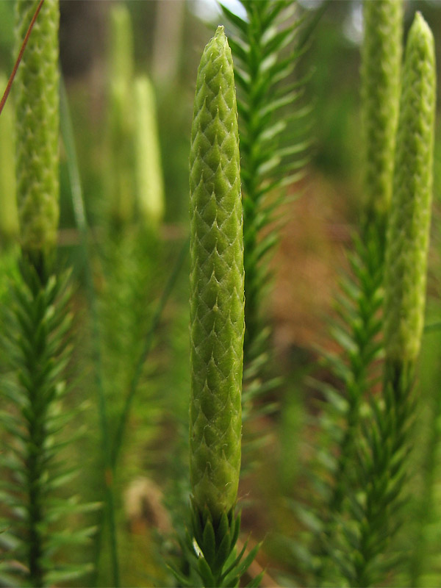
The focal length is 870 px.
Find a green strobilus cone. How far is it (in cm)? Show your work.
Position in the image: (215, 284)
Endpoints: (215, 516), (219, 27)
Apparent size = √((219 - 215)² + (516 - 27)²) = 489 px
Actual size ≈ 3.2 cm
Depth = focal length · actual size / apparent size = 870 · 3.2 / 489 = 5.7 cm
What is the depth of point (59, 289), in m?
0.081
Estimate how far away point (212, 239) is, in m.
0.057
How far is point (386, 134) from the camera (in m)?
0.084
